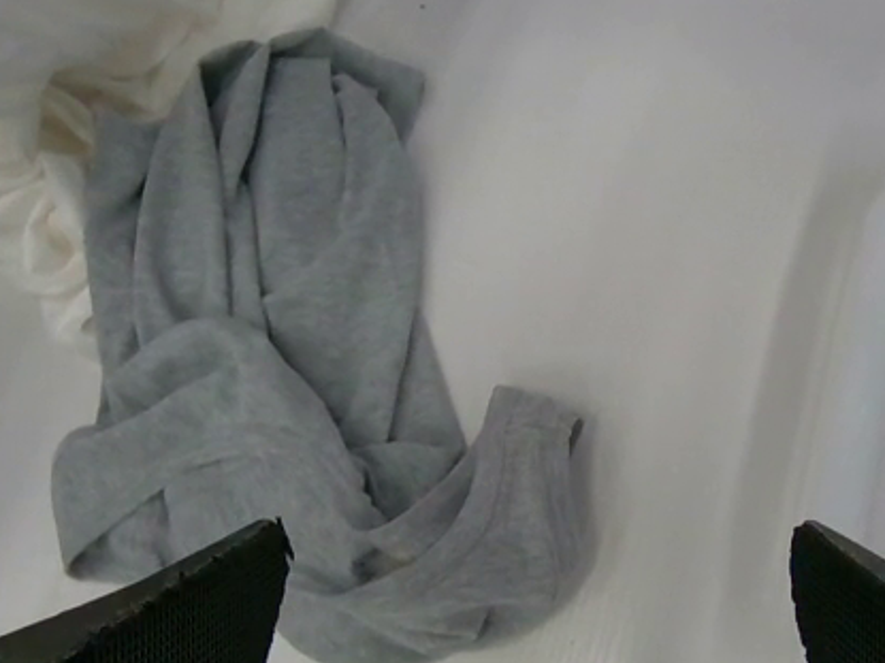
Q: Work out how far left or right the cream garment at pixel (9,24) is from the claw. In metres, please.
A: Measured sideways from the fingers, the position of the cream garment at pixel (9,24) is 0.242 m left.
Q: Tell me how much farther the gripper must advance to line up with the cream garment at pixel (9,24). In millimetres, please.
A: Along where the gripper points, the separation between its tips and the cream garment at pixel (9,24) is 299 mm.
